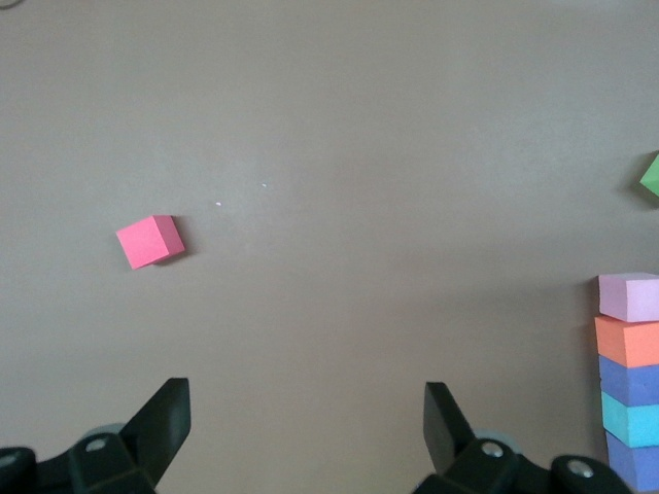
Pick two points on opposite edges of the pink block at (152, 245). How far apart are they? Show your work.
Real span ~ 6.2 cm
Edge pixels: (142, 221), (158, 260)
Span in the image = sqrt((158 - 142)**2 + (260 - 221)**2) = 42 px
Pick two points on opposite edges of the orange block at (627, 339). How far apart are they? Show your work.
Real span ~ 6.2 cm
Edge pixels: (627, 322), (627, 366)
Span in the image = 366 - 322 = 44 px
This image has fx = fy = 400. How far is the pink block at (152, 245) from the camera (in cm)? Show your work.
Depth = focal length * real span / span in the image = 400 * 6.2 / 42 = 59.0 cm
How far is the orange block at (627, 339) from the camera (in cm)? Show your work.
Depth = focal length * real span / span in the image = 400 * 6.2 / 44 = 56.4 cm
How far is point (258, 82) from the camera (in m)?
0.60
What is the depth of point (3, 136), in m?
0.61
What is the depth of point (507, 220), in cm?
60.6
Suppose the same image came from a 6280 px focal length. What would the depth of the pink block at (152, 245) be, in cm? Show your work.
Depth = focal length * real span / span in the image = 6280 * 6.2 / 42 = 927.0 cm
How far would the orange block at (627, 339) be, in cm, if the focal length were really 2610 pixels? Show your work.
Depth = focal length * real span / span in the image = 2610 * 6.2 / 44 = 367.8 cm
